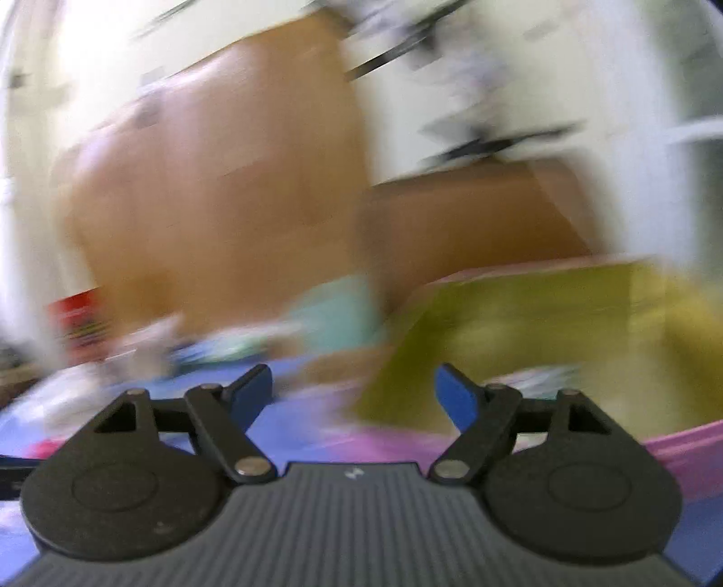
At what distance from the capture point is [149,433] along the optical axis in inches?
2.43

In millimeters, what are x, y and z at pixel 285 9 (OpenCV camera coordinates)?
(-110, -463, 406)

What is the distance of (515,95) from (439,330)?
36.1cm

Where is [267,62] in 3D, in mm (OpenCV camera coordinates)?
(-134, -357, 433)

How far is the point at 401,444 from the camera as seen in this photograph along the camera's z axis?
6.21 inches

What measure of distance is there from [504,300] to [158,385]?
53.7cm

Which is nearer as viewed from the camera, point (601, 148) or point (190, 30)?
point (601, 148)

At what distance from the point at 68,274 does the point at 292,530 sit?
3.102 ft

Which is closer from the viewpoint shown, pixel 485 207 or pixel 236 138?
pixel 485 207

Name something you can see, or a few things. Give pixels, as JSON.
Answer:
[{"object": "pink box", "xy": [678, 440]}]

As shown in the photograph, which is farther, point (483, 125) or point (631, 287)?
point (483, 125)

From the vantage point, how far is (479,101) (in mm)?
376

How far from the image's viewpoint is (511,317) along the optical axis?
0.398 meters

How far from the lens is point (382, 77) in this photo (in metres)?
0.420

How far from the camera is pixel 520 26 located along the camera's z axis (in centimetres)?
35.3

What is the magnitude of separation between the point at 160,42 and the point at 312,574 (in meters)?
0.779

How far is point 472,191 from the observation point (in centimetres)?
41.2

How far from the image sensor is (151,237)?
56.2cm
